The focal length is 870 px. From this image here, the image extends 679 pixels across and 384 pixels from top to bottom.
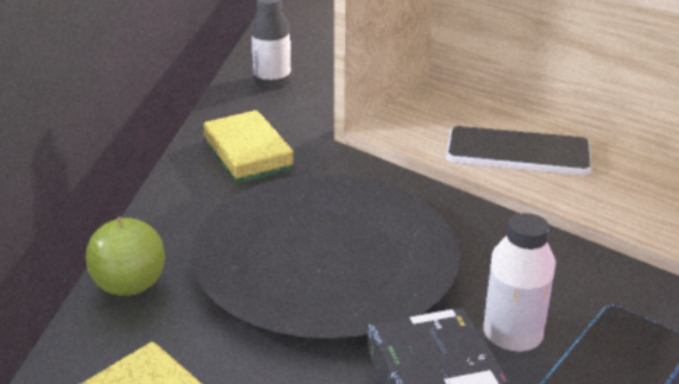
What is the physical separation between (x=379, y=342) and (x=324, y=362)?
52 mm

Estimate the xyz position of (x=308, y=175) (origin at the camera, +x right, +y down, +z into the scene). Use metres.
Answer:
(-0.033, -0.017, 0.910)

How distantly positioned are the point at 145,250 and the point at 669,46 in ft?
1.814

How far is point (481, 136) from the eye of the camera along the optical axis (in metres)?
0.970

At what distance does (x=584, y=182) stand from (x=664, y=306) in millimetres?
174

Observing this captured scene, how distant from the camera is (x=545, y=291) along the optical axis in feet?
2.290

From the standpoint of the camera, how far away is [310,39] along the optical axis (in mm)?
1245

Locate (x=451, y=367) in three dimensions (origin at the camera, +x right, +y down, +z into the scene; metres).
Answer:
(0.082, 0.131, 0.666)

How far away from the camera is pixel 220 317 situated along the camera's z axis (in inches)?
29.53

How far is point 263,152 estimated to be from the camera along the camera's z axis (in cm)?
93.3

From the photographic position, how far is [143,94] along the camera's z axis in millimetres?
1328

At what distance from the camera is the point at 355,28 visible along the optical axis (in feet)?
3.074

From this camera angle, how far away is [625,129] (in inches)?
38.20
